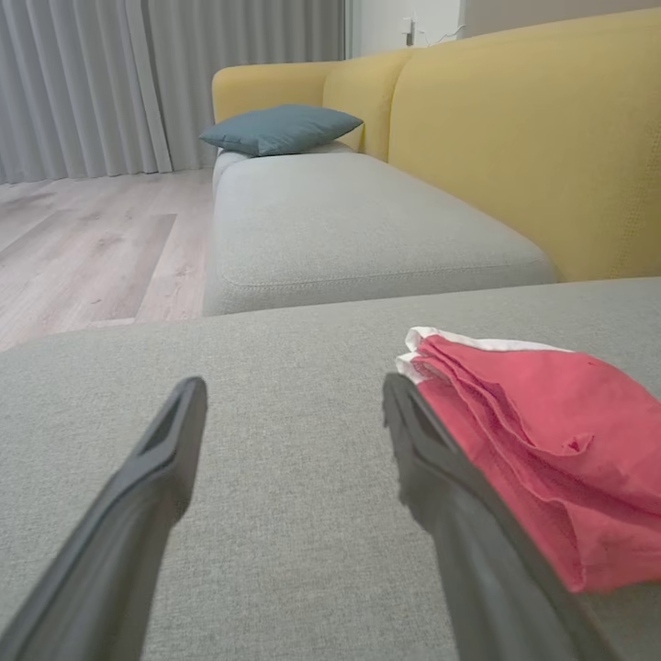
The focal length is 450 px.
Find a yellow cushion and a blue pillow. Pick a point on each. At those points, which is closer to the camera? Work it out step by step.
Yellow cushion: at (624, 129), depth: about 59.9 cm
Blue pillow: at (285, 129), depth: about 161.0 cm
Depths: 59.9 < 161.0
Closer: yellow cushion
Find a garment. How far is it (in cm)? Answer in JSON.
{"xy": [596, 464], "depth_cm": 17.8}
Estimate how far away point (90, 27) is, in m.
2.99
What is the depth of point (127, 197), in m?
2.75
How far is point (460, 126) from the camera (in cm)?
104.6
